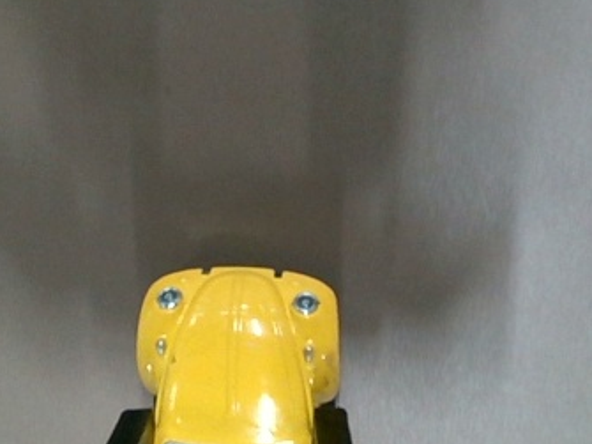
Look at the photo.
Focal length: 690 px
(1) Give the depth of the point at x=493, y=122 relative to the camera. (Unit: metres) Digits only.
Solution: 0.155
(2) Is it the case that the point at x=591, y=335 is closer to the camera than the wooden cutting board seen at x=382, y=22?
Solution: Not found
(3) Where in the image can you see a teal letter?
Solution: No teal letter visible
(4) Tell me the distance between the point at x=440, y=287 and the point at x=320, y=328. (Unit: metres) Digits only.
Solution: 0.033
